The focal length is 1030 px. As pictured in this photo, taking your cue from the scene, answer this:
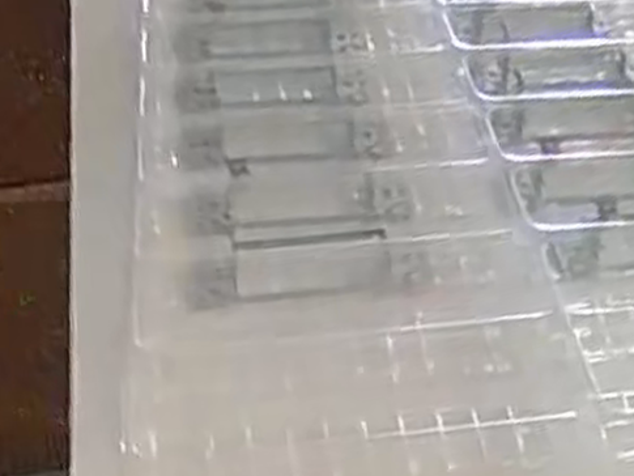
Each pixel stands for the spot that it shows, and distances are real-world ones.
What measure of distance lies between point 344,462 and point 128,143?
0.180 metres

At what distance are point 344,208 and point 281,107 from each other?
0.089 meters

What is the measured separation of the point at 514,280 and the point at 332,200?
0.099 m

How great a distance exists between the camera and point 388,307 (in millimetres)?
446

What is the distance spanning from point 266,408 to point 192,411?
0.028 metres

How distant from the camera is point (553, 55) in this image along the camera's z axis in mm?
575

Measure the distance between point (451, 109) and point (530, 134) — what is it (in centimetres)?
4.3

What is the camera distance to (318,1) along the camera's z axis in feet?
2.045

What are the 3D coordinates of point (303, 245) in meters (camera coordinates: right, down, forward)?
(-0.006, 0.004, 0.474)

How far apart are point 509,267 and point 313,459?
0.417ft

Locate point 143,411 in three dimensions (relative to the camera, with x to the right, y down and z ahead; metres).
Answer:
(-0.065, 0.065, 0.390)

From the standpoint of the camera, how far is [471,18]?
61.2 cm

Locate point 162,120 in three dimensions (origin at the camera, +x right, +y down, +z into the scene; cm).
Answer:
(-7.9, -5.9, 54.1)

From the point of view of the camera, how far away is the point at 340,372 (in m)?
0.411

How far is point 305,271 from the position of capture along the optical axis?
1.496ft

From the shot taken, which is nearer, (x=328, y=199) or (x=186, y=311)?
(x=186, y=311)

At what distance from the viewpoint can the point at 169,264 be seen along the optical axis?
458 millimetres

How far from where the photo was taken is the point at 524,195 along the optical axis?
49.2cm

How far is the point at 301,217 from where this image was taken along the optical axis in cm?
48.9
